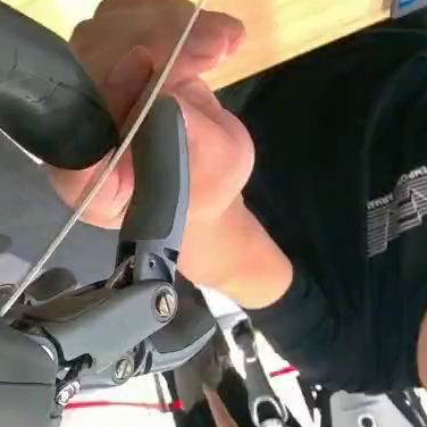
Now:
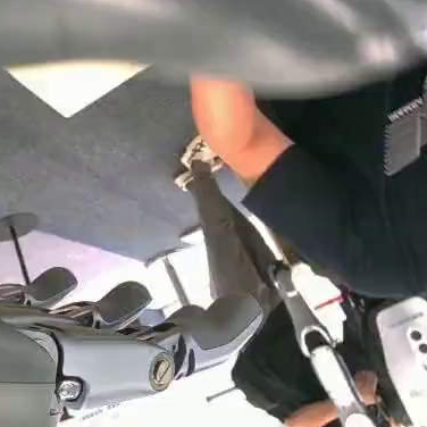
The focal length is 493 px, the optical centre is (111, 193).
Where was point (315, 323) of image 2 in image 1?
[269, 393]
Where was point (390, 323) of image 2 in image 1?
[343, 405]
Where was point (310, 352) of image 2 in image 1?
[260, 423]
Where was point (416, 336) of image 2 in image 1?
[367, 424]
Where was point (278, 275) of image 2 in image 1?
[239, 338]
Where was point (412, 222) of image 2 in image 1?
[369, 316]
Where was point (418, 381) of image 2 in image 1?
out of view
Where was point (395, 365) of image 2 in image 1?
out of view
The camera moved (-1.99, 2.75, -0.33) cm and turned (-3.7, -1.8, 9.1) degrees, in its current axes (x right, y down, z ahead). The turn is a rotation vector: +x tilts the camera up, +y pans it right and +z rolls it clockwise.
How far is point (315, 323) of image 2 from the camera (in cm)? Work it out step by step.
Match in image 1: (269, 393)
Lens distortion: small
Without the rotation = (269, 393) rotated by (3.7, 1.8, -9.1) degrees = (309, 331)
Shift in y = 331 − 323 = 8 px, too small to triangulate
Depth ≈ 165.7 cm
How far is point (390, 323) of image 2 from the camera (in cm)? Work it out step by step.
Match in image 1: (343, 405)
Lens distortion: small
Without the rotation = (343, 405) rotated by (3.7, 1.8, -9.1) degrees = (385, 332)
Shift in y = 332 − 323 = 9 px, too small to triangulate
Depth ≈ 151.9 cm
